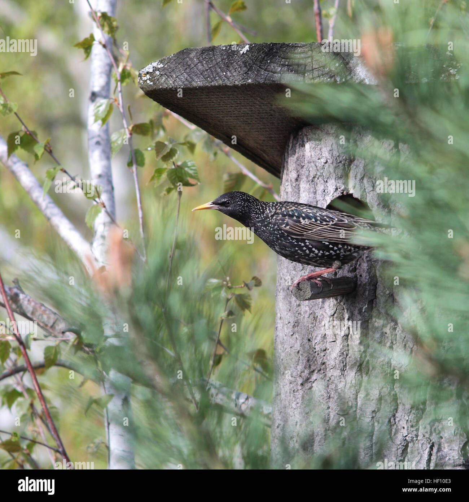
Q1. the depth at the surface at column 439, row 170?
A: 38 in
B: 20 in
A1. B

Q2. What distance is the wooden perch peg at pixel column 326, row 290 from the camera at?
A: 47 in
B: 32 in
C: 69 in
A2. B

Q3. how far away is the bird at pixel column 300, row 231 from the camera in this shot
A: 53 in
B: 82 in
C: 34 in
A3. C

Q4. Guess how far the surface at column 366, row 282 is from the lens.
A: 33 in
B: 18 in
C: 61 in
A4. A

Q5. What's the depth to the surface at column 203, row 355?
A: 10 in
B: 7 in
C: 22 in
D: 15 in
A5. C

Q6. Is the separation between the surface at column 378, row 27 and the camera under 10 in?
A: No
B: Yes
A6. A

